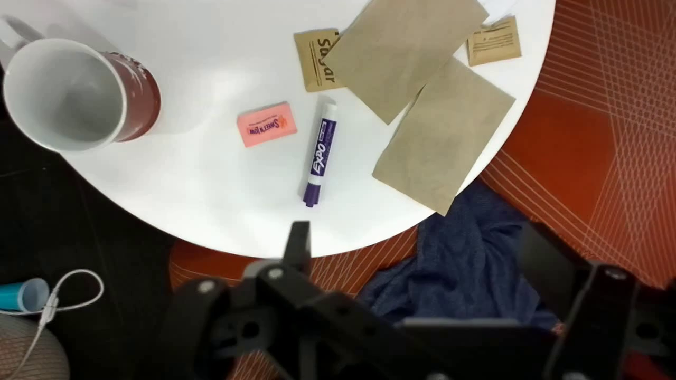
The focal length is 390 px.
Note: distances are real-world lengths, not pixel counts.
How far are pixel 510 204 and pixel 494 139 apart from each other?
0.333 m

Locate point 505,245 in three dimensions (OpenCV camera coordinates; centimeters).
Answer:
(32.9, 11.1, 77.9)

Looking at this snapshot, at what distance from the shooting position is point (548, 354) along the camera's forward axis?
0.080 meters

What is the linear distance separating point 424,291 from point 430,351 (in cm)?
71.7

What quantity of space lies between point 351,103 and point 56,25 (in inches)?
11.89

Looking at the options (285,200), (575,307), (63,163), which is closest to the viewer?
(575,307)

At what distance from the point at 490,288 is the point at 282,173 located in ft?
1.801

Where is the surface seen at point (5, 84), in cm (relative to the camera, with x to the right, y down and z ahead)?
(-26.9, -8.6, 31.2)

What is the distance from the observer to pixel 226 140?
1.412ft

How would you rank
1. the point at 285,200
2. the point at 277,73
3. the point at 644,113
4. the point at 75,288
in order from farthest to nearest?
the point at 75,288 → the point at 644,113 → the point at 285,200 → the point at 277,73

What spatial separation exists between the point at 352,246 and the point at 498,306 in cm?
46.5

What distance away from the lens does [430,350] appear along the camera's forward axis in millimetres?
78

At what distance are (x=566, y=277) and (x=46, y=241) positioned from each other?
1.391m

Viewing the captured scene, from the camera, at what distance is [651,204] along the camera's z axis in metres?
0.755

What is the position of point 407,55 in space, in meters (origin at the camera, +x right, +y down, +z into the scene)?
(0.075, -0.153, 0.439)

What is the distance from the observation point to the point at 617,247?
2.522ft

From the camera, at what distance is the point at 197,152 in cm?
42.9

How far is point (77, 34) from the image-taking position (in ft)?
1.254

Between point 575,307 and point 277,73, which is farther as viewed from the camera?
point 277,73

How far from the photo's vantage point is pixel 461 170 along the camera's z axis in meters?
0.484

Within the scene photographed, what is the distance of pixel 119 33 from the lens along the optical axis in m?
0.387

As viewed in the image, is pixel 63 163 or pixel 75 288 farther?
pixel 75 288

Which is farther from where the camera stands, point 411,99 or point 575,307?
point 411,99
